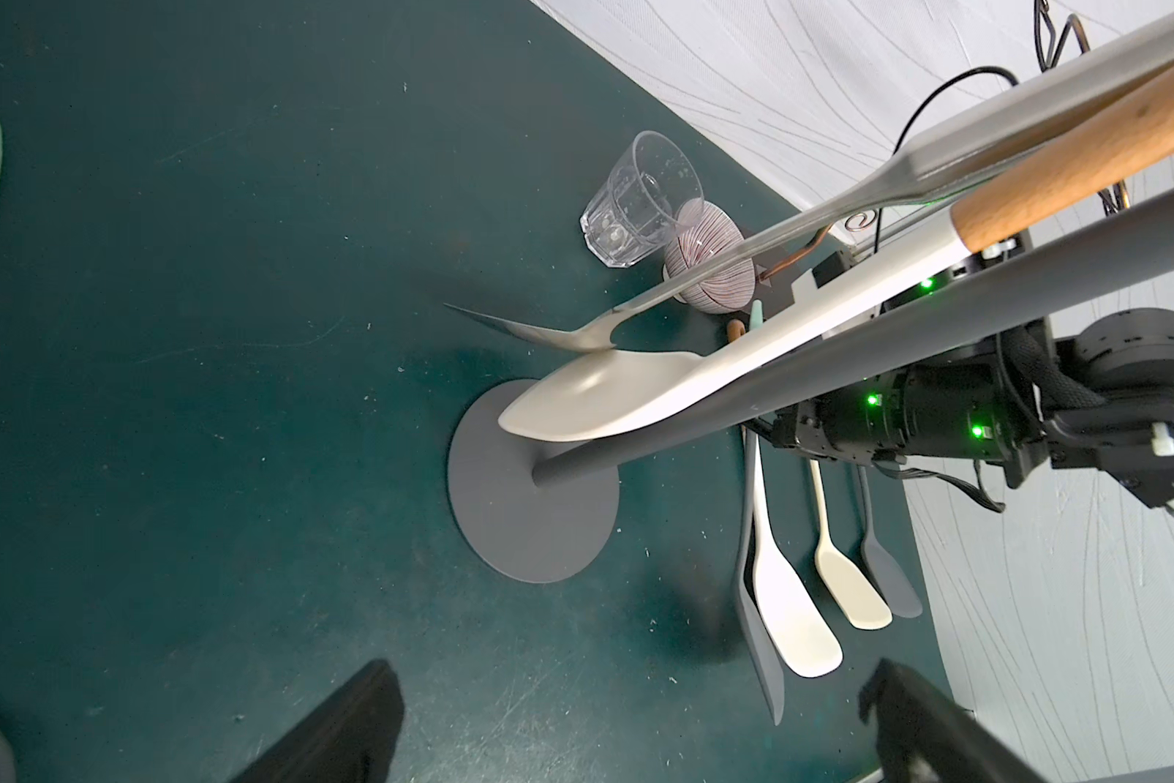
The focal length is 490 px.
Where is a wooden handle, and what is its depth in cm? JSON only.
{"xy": [1012, 203], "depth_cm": 13.1}
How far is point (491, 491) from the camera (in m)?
0.329
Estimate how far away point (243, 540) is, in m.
0.242
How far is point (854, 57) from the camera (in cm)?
59.3
